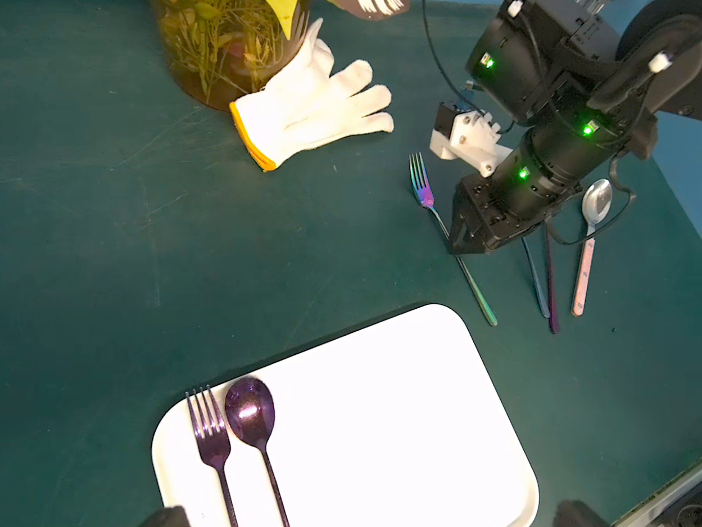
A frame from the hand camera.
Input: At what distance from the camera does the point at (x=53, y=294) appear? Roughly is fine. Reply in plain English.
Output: I'd say 31 centimeters.
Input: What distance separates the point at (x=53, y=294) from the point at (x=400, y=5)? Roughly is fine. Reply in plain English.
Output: Estimated: 33 centimeters.
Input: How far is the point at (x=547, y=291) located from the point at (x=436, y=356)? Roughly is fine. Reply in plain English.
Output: The distance is about 18 centimeters.
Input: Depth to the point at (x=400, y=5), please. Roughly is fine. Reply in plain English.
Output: It's 26 centimeters away.
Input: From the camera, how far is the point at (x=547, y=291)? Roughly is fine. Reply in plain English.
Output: I'd say 45 centimeters.
